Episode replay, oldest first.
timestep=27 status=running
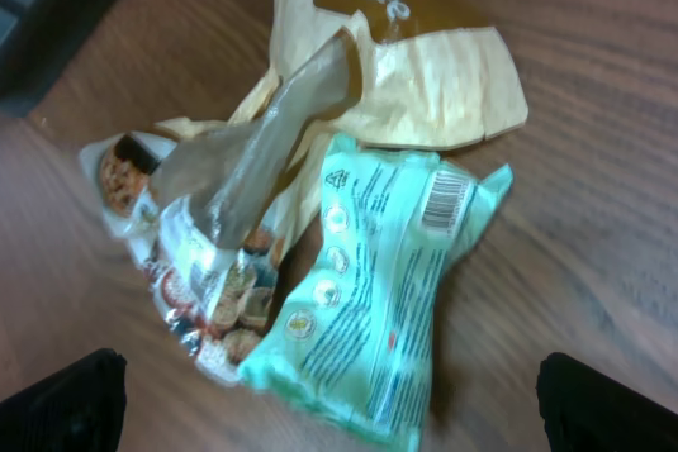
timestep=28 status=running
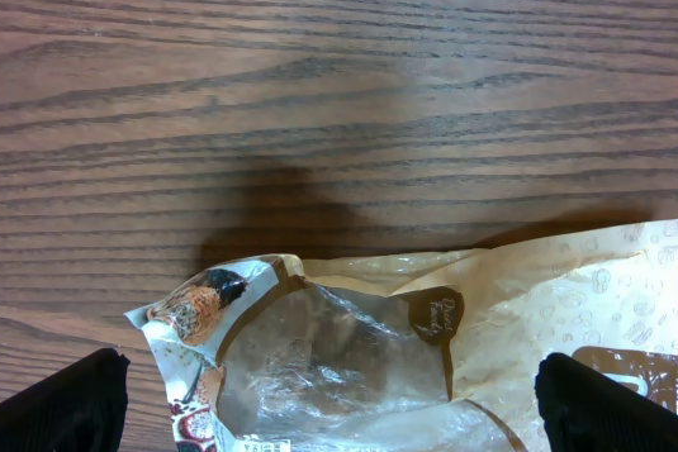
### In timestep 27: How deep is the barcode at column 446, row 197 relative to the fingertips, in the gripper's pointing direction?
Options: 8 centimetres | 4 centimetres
8 centimetres

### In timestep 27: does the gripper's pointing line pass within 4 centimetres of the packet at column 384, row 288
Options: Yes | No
Yes

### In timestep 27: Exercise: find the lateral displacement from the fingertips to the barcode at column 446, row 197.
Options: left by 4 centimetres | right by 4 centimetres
right by 4 centimetres

